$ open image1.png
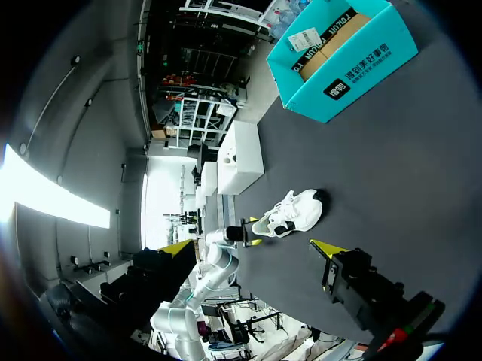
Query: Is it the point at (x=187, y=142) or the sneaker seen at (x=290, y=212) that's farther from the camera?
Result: point at (x=187, y=142)
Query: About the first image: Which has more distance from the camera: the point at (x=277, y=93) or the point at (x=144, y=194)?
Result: point at (x=144, y=194)
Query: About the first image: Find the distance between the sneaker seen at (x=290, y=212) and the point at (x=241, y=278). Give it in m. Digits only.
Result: 0.86
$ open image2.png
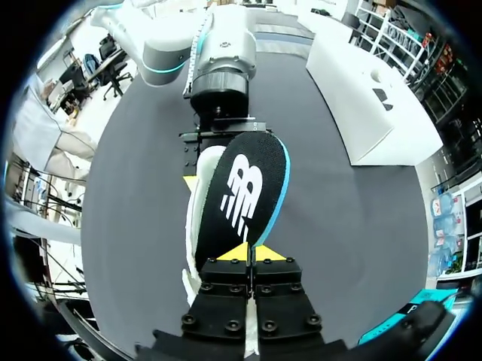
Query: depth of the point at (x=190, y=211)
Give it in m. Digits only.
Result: 0.17
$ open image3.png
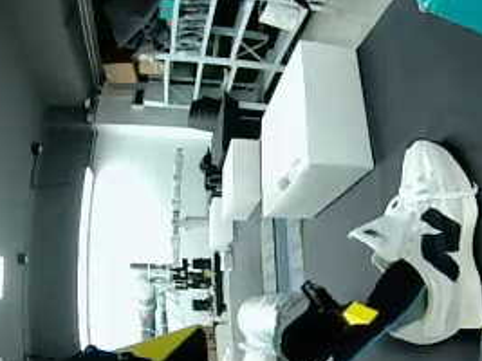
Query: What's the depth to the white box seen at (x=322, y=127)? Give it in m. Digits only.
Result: 0.72
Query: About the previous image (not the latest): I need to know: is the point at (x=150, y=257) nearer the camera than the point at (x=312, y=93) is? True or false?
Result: true
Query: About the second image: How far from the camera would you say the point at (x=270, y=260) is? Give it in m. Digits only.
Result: 0.09
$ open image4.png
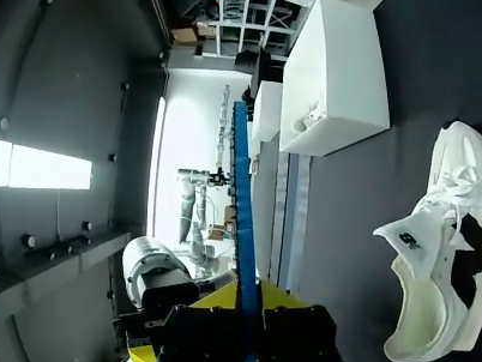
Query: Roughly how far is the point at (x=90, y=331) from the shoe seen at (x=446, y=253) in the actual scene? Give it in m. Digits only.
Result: 5.11
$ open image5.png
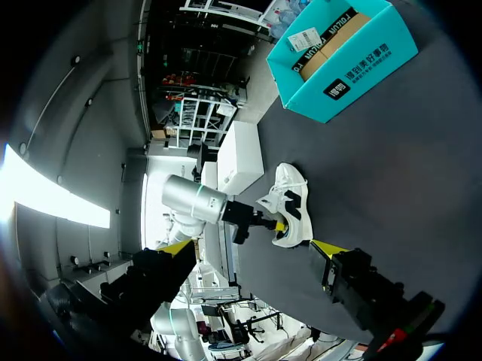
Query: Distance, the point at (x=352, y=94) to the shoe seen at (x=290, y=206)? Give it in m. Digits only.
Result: 0.37
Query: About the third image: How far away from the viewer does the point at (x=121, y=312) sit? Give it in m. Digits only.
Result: 4.66
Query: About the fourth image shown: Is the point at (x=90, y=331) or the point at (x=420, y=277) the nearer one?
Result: point at (x=420, y=277)
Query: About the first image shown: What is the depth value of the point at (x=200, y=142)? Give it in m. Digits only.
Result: 4.84
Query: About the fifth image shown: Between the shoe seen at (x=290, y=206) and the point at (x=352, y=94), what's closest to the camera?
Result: point at (x=352, y=94)
